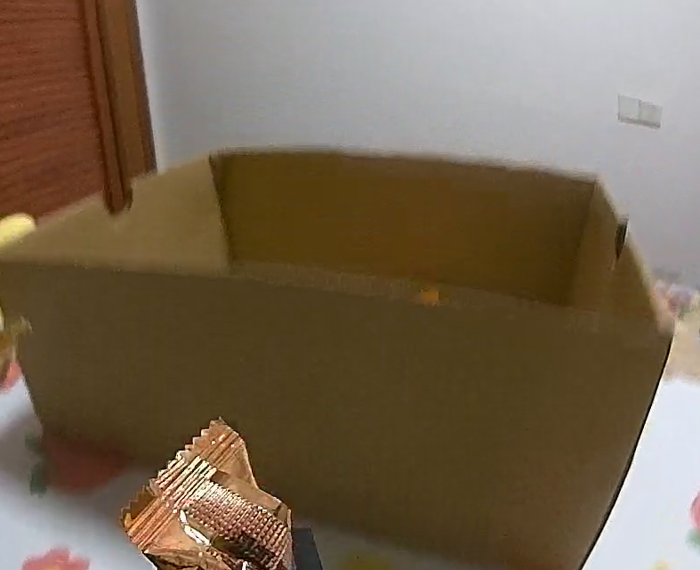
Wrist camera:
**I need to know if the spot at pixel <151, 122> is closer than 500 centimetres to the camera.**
Yes.

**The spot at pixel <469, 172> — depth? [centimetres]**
37.7 centimetres.

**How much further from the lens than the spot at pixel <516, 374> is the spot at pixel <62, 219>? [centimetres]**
12.3 centimetres.

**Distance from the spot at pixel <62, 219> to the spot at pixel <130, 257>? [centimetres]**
6.3 centimetres.

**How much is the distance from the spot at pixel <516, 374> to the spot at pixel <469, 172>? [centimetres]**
23.8 centimetres.

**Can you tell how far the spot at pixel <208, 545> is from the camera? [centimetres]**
8.2 centimetres.

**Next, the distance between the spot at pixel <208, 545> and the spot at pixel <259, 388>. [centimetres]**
12.4 centimetres.

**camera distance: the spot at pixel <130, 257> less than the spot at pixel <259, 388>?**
No.

